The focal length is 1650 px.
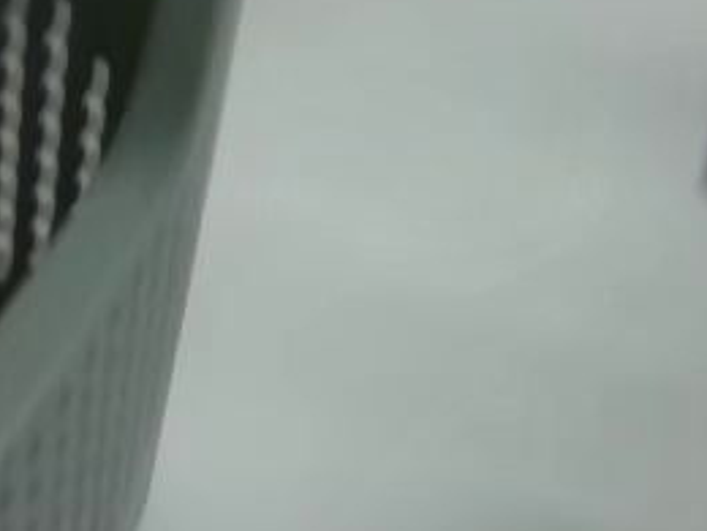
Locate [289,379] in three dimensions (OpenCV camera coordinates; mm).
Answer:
(-17, 30, 429)

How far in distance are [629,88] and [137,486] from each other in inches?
10.48

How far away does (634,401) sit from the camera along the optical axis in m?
0.45

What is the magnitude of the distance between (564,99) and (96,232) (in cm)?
33.5

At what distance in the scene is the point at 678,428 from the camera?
442mm

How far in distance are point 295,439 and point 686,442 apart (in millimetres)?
105

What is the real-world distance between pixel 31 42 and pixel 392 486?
0.14 metres

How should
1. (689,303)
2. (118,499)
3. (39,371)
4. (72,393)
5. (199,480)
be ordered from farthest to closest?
(689,303) → (199,480) → (118,499) → (72,393) → (39,371)

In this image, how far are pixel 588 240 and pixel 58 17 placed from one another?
0.21 meters

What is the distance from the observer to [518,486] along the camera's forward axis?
0.42m

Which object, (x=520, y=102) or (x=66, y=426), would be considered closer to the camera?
(x=66, y=426)

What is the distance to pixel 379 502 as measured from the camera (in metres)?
0.41

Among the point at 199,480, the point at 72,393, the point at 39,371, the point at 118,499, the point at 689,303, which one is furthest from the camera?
the point at 689,303

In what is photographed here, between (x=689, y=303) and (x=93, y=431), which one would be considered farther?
(x=689, y=303)

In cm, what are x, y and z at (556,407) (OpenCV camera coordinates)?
(5.4, 3.8, 44.0)

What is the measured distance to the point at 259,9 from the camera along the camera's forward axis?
0.55 meters

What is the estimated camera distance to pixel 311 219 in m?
0.48

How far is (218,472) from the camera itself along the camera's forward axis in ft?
1.32

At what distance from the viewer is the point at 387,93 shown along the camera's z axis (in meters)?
0.53

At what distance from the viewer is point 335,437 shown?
1.370ft

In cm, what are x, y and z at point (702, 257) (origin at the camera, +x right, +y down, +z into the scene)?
(10.3, -0.2, 49.5)

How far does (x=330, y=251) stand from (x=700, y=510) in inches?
4.87

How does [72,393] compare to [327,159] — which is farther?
[327,159]
